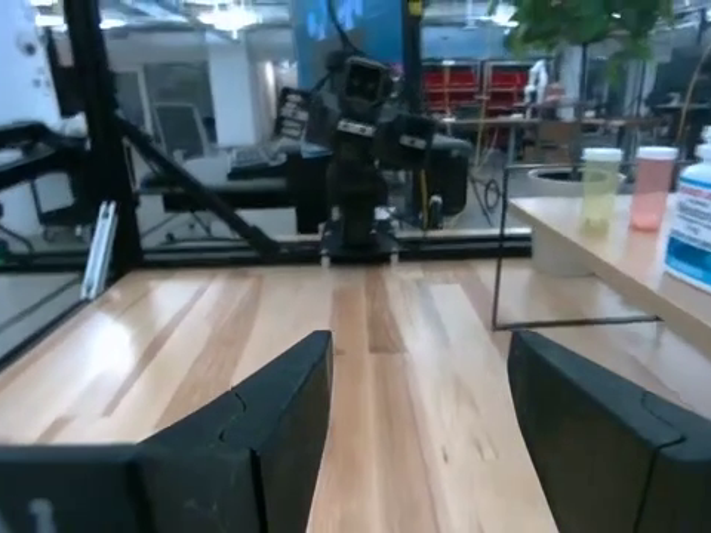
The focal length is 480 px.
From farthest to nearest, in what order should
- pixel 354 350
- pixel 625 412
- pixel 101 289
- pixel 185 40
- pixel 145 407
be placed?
pixel 185 40, pixel 101 289, pixel 354 350, pixel 145 407, pixel 625 412

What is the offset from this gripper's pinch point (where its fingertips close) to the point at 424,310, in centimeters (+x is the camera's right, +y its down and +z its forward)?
(7.0, 3.5, 48.3)

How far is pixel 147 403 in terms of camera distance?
43.0 cm

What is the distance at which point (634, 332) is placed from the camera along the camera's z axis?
0.511 metres

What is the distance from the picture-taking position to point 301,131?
22.54 inches

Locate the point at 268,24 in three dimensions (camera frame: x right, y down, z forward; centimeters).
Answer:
(-67.5, -190.1, 380.3)

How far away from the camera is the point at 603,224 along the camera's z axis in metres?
0.356

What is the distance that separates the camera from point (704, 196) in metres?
0.237

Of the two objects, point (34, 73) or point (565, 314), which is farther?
point (34, 73)

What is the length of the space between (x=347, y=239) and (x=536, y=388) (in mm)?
687

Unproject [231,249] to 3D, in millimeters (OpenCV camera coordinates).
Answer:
(-206, -28, 817)

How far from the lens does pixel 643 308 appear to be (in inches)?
10.12

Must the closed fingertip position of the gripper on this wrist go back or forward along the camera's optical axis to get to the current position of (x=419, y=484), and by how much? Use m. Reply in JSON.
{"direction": "forward", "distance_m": 0.215}

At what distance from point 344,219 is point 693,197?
549 mm

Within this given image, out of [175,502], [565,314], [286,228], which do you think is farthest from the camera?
[286,228]

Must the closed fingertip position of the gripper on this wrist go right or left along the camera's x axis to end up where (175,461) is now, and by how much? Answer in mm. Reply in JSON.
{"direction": "left", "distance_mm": 31}

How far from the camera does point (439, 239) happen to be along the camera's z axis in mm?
821

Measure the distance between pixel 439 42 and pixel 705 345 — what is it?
165.49 inches

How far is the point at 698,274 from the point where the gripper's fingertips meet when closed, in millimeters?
215

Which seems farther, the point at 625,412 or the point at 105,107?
the point at 105,107

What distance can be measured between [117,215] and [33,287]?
161 millimetres

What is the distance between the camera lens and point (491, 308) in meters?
0.587

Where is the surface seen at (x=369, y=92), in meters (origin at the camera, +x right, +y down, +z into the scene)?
(0.018, -0.213, 0.589)

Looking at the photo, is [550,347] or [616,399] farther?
[550,347]

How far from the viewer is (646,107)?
3.710 m

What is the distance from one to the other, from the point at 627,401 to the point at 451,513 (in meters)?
0.269

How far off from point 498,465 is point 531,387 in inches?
11.06
